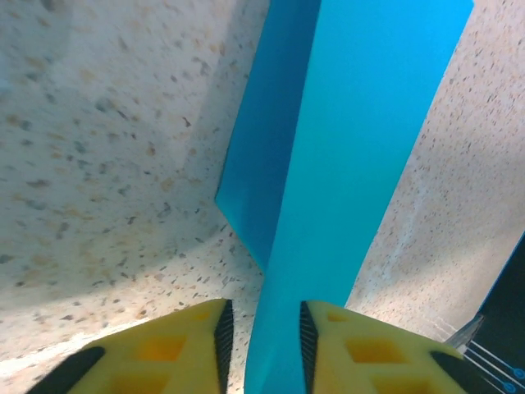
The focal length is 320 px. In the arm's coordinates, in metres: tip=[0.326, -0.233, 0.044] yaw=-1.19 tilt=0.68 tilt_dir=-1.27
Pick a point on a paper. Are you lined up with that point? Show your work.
Paper: pixel (361, 148)
Going straight down, the gripper lands at: (209, 254)
Gap right in the image ≈ 0.075 m
Gap up in the image ≈ 0.025 m
Image right, in the arm's axes = (cos(yaw), sin(yaw)) = (cos(-1.19), sin(-1.19)) = (0.372, -0.928)
Image up, in the arm's axes = (-sin(yaw), cos(yaw)) = (0.928, 0.372)
Move = gap right × image right + gap up × image up = 0.075 × (0.372, -0.928) + 0.025 × (0.928, 0.372) = (0.051, -0.060) m
Goal = tip + move = (0.326, -0.233) + (0.051, -0.060) = (0.377, -0.293) m
Distance to move = √(0.051² + (-0.060)²) = 0.079 m
Lined up (within 0.02 m)? 0.079 ≥ 0.02, so no
